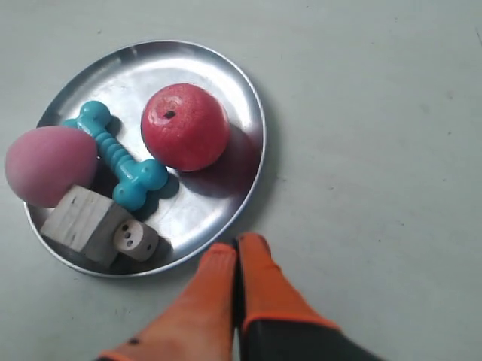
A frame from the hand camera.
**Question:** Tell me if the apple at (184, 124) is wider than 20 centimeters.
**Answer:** nope

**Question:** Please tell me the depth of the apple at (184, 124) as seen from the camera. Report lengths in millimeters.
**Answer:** approx. 318 millimeters

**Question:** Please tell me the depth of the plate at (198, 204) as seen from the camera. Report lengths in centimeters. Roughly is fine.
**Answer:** approx. 36 centimeters

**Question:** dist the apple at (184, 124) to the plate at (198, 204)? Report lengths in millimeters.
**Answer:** approx. 87 millimeters

